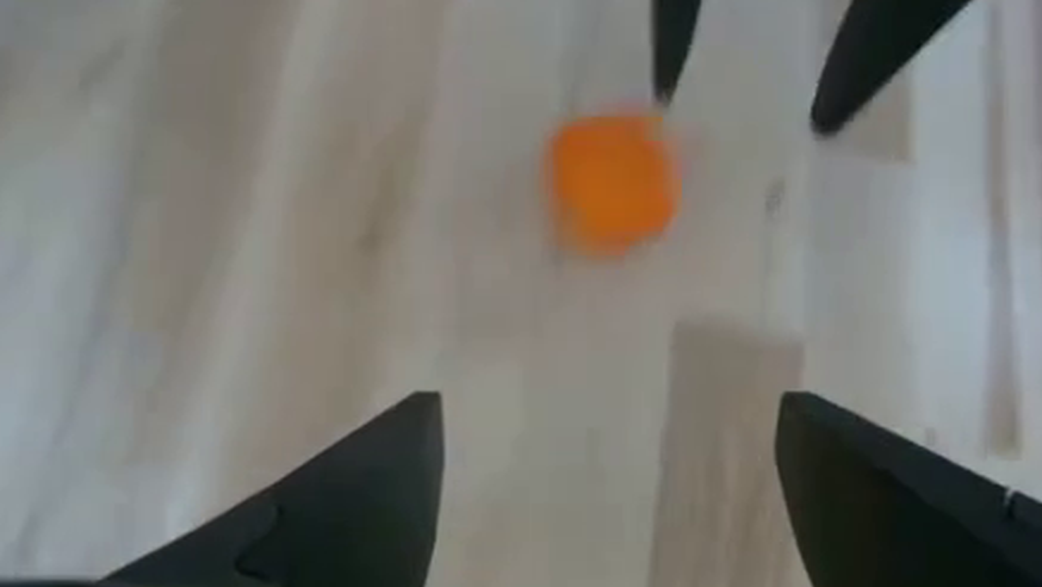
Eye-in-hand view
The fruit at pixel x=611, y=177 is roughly 3.8 centimetres across.
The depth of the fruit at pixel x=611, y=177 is 23.2 centimetres.
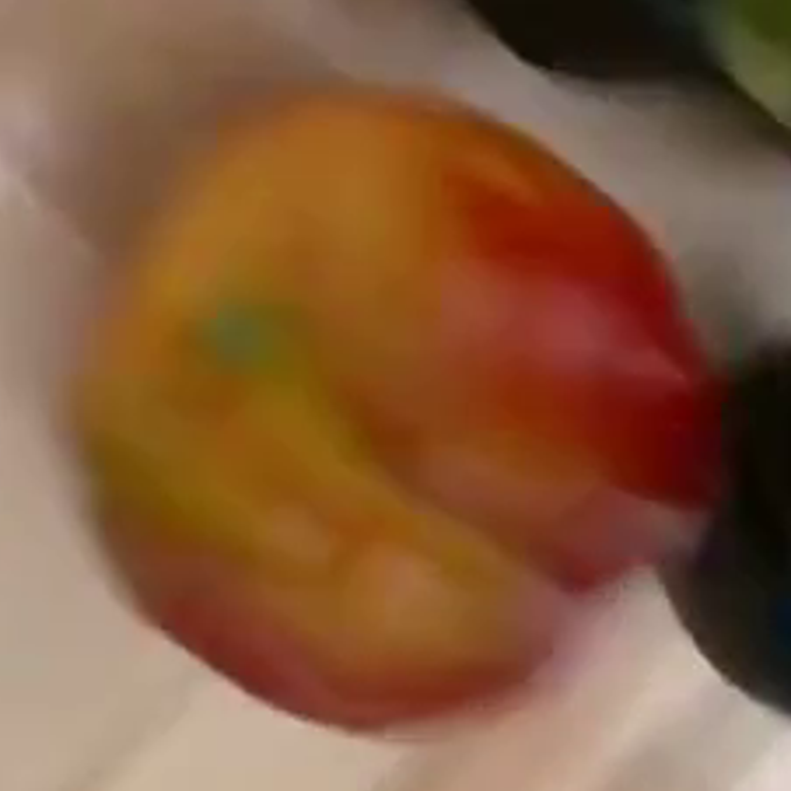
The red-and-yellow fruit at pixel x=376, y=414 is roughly 5.9 centimetres across.
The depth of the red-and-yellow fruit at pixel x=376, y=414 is 10.0 centimetres.
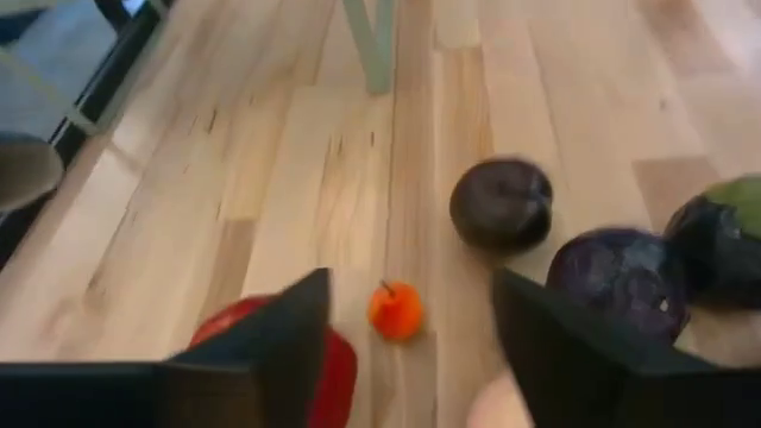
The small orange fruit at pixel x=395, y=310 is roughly 3.1 centimetres across.
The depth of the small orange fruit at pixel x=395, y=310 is 20.7 centimetres.
